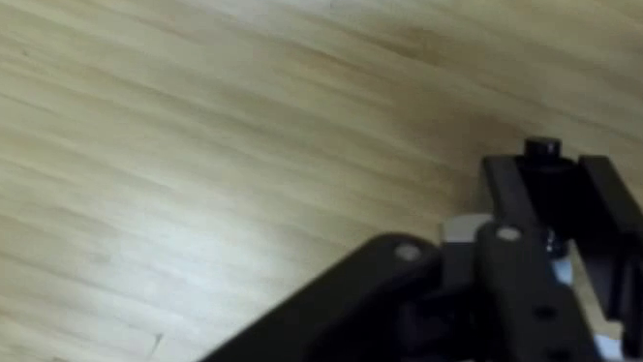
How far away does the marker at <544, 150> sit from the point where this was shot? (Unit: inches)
about 6.3 inches
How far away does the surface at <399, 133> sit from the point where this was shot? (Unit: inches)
about 7.2 inches
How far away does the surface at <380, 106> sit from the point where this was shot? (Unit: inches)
about 7.2 inches
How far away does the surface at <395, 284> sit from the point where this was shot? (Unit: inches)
about 4.4 inches
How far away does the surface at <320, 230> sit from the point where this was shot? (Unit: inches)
about 7.6 inches
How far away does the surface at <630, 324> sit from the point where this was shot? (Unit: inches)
about 5.1 inches
